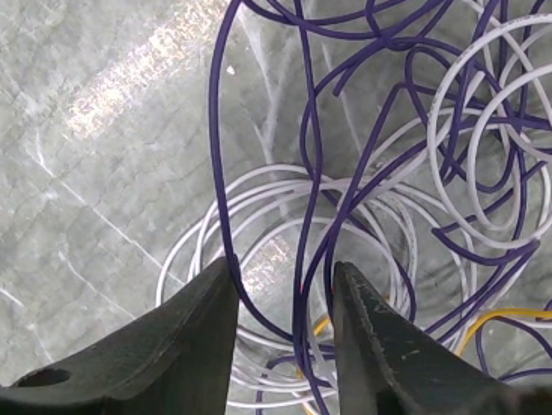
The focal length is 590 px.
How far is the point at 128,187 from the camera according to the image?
0.656ft

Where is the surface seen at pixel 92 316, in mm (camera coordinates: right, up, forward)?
(-66, -39, 216)

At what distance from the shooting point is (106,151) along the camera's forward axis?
0.645ft

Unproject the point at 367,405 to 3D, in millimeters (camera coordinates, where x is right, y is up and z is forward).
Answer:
(12, -27, 79)

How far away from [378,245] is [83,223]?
3.99 inches

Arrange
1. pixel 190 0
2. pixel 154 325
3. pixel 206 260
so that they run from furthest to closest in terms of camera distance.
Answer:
pixel 206 260 → pixel 190 0 → pixel 154 325

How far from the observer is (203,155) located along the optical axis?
0.642ft

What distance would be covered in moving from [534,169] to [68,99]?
153mm

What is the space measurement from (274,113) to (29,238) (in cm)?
9.5

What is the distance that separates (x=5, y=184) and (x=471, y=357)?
0.176 m

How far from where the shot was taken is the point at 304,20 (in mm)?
181

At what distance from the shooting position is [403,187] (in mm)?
195

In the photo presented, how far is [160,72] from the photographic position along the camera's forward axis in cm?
18.8

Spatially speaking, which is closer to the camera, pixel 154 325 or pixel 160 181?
pixel 154 325

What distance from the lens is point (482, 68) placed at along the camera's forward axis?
17.5 centimetres

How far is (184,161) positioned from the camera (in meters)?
0.197

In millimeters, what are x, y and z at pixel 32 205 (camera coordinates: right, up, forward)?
(-82, 1, 203)

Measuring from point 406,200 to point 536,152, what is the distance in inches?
1.73

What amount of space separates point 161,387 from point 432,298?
14.6 cm

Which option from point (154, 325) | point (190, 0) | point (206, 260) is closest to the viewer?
point (154, 325)

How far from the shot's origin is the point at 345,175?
7.73 inches

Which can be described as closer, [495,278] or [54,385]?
[54,385]
